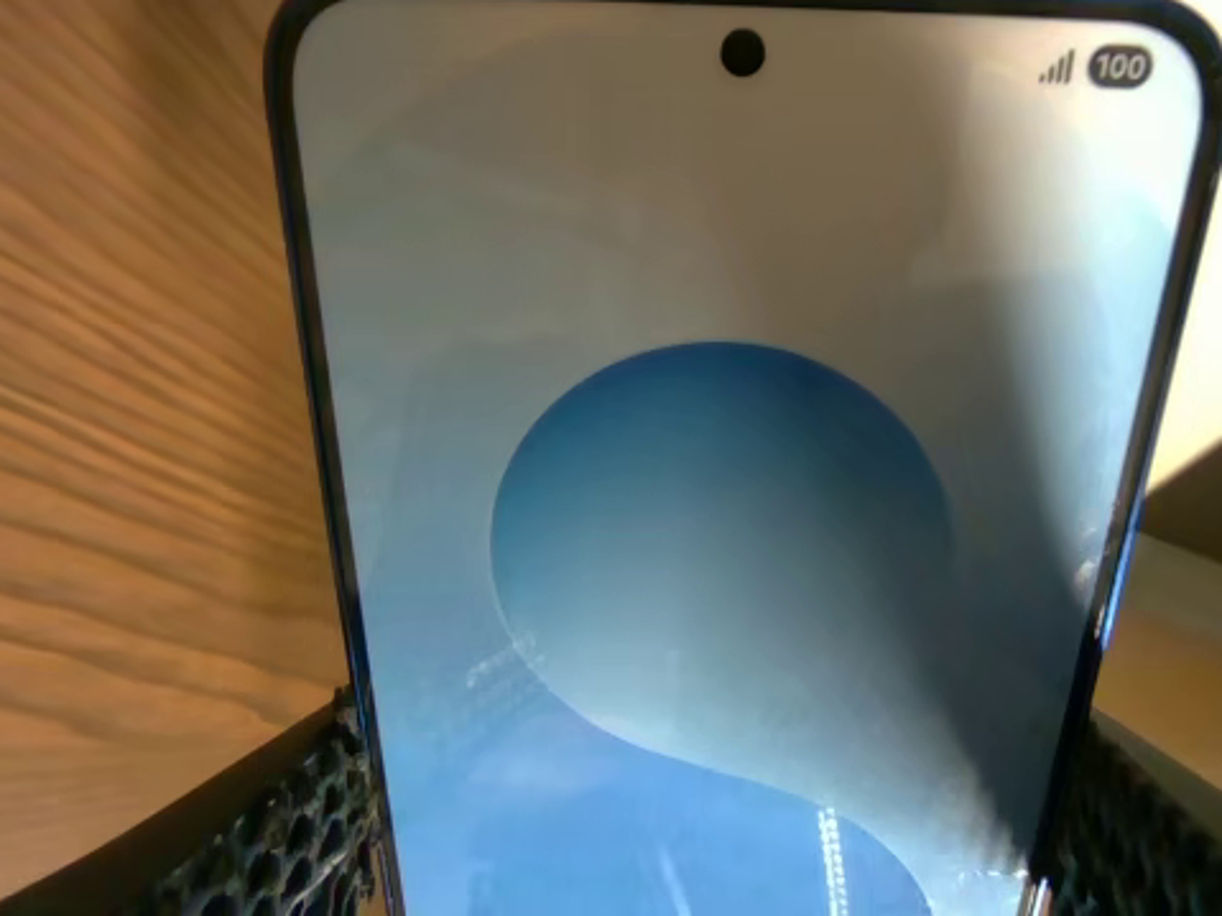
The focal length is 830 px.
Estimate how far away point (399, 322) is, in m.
0.07
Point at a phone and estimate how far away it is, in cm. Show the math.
Location: (743, 253)
Opposite edges: (320, 456), (1146, 456)
Span in pixels = 1146 − 320 = 826 px
Actual span ≈ 7.6 cm
Depth = focal length × actual span ÷ span in pixels = 830 × 7.6 ÷ 826 = 7.6 cm
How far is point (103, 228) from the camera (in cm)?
20.2
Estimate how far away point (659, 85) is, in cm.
6.5
